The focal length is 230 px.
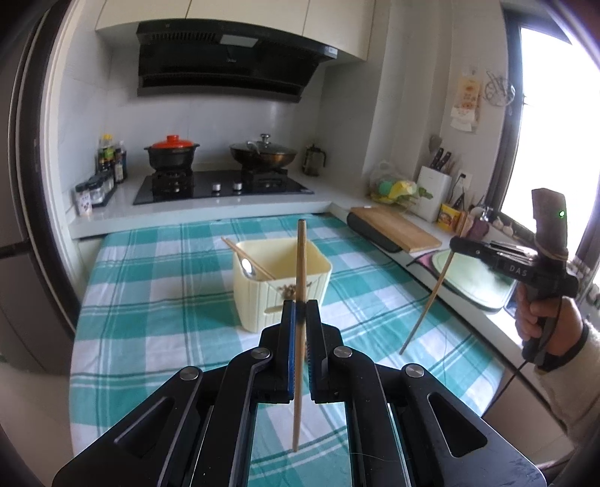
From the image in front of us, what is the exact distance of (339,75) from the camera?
107.2 centimetres

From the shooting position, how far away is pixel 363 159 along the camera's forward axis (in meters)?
1.06

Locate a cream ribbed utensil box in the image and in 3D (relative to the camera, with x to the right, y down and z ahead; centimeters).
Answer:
[263, 296], at (-5.7, 7.8, 36.6)

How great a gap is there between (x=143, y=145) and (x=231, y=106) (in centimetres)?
52.5

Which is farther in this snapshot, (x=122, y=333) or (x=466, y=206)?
(x=466, y=206)

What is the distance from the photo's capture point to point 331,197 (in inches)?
39.74

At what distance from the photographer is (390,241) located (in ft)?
2.33

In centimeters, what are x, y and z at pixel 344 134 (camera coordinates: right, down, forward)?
(25.4, -62.6, 114.9)

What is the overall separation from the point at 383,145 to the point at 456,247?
1.01 meters

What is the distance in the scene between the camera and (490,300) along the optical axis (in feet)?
1.54

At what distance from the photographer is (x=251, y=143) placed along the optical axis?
982 mm

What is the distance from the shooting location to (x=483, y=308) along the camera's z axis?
448mm

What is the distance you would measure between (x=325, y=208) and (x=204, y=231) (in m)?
0.51

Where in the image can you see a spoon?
(246, 266)

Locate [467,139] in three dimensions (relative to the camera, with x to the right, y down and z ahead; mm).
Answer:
(839, -540, 823)

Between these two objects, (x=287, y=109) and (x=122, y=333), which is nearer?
(x=122, y=333)

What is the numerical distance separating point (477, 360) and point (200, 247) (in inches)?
31.41

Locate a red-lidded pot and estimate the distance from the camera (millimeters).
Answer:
[171,152], 767 millimeters

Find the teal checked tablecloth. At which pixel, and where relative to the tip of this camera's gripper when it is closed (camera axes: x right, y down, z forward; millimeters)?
(157,285), offset (-326, 52, 332)

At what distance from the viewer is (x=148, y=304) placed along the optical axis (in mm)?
406

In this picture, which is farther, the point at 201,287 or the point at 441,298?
the point at 441,298
